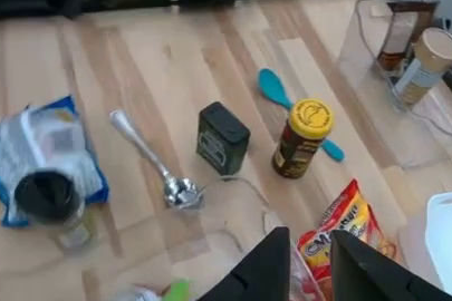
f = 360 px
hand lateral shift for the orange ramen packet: right: 0.067 m
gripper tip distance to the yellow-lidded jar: 0.301 m
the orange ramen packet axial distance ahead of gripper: 0.270 m
